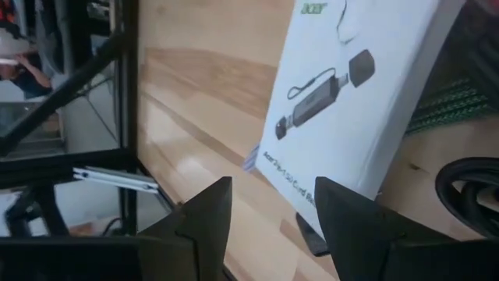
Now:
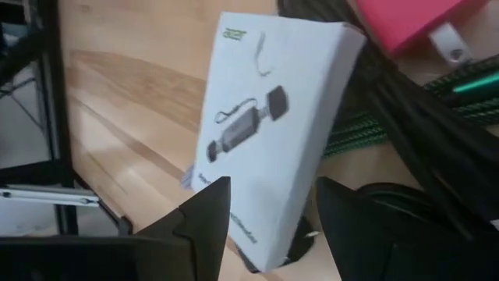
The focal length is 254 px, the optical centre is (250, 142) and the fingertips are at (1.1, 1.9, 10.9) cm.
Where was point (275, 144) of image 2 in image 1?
[356, 111]
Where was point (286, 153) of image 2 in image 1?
[369, 119]
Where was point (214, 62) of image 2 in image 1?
[290, 39]
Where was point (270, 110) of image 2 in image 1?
[351, 77]
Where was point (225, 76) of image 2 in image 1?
[301, 50]
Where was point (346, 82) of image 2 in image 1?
[445, 39]
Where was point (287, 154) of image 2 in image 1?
[370, 119]
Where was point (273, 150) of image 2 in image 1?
[353, 117]
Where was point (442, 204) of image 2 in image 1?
out of view
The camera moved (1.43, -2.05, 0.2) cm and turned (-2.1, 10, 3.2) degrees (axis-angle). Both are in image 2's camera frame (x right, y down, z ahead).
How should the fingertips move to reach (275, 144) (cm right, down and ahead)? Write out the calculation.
Match in image 1: (356, 111)
Lens distortion: small
With the camera's turn undone = (356, 111) rotated by (2.1, -10, -3.2) degrees = (305, 99)
Shift in y = 99 - 144 = -45 px
Pixels from centre = 99 - 142 = -43 px
Depth = (focal length * move down - pixels from centre * move ahead) / shift = (254 * (-2.05) - (-43) * 0.2) / (-45) = (-520.7 - (-8.6)) / (-45) = -512.1 / (-45) = 11.4 cm
Right of the camera = (x - centre x) * depth / focal length = (275 - 250) * 11.4 / 254 = 1.1 cm
Down from the camera = (y - centre y) * depth / focal length = (144 - 142) * 11.4 / 254 = 0.1 cm
Offset = (right, down, depth) - fingertips = (1.1, 0.1, 11.4) - (1.1, 1.9, 10.9) = (0.0, -1.8, 0.5) cm
Would the fingertips close on that exact spot? maybe
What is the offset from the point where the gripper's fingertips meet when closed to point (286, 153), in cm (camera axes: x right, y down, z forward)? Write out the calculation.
Match in image 1: (369, 119)
Lens distortion: small
With the camera's turn undone = (369, 119) rotated by (2.1, -10, -3.2) degrees = (317, 106)
Shift in y = 106 - 153 = -47 px
Pixels from centre = 106 - 142 = -36 px
Depth = (focal length * move down - pixels from centre * move ahead) / shift = (254 * (-2.05) - (-36) * 0.2) / (-47) = (-520.7 - (-7.2)) / (-47) = -513.5 / (-47) = 10.9 cm
Right of the camera = (x - centre x) * depth / focal length = (286 - 250) * 10.9 / 254 = 1.5 cm
Down from the camera = (y - centre y) * depth / focal length = (153 - 142) * 10.9 / 254 = 0.5 cm
Offset = (right, down, depth) - fingertips = (1.5, 0.5, 10.9) - (1.1, 1.9, 10.9) = (0.4, -1.4, 0.0) cm
Would the fingertips close on that exact spot? maybe
